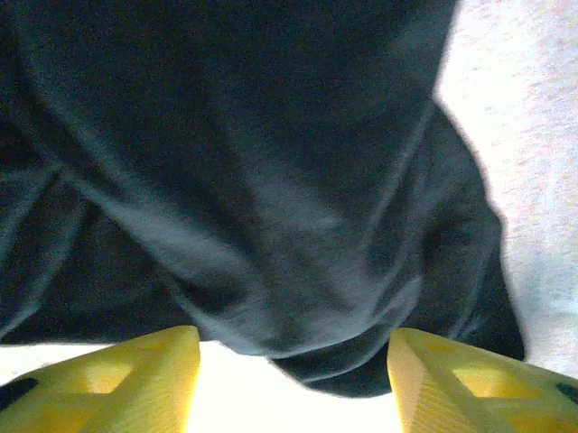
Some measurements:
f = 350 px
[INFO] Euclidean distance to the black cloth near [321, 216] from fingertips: 60 millimeters.
